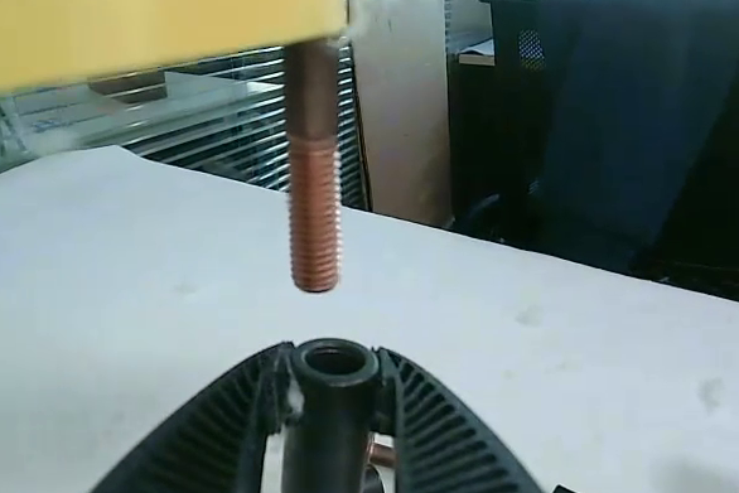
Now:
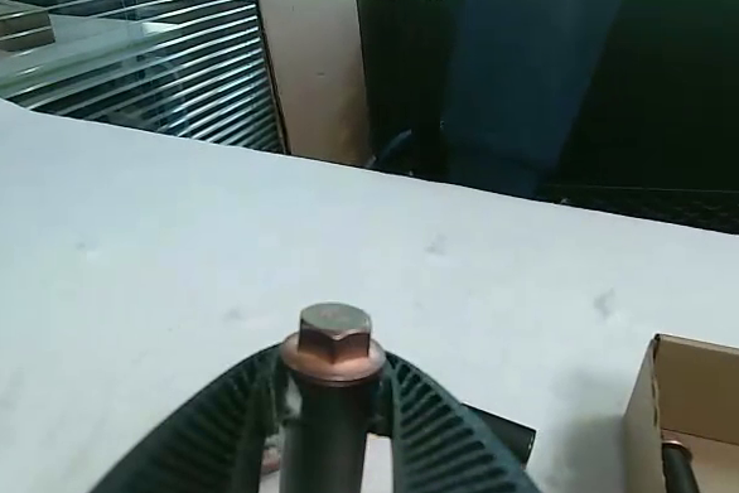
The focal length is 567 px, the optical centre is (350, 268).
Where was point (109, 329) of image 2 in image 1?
[198, 370]
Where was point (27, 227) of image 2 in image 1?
[131, 265]
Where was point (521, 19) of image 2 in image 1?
[622, 93]
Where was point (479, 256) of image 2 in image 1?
[571, 329]
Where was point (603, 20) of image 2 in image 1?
[710, 97]
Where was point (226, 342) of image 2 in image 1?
hidden
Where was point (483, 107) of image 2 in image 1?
[577, 177]
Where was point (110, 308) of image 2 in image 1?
[201, 349]
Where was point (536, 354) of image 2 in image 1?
[634, 441]
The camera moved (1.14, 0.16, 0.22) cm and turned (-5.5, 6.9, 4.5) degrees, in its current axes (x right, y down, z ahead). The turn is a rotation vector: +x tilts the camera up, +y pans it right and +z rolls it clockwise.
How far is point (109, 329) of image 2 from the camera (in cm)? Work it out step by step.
In image 1: (198, 370)
Lens distortion: small
Without the rotation = (198, 370) rotated by (5.5, -6.9, -4.5) degrees = (131, 332)
Disparity in x = 131 - 109 = 22 px
Pixels from centre = 131 - 350 = -219 px
Depth = (focal length * move right - pixels from centre * move ahead) / disparity = (567 * 1.14 - (-219) * 0.22) / 22 = (646.38 - (-48.18)) / 22 = 694.56 / 22 = 31.6 cm
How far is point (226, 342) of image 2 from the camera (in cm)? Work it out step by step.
In image 1: hidden, so can't triangulate
Depth: about 31.5 cm
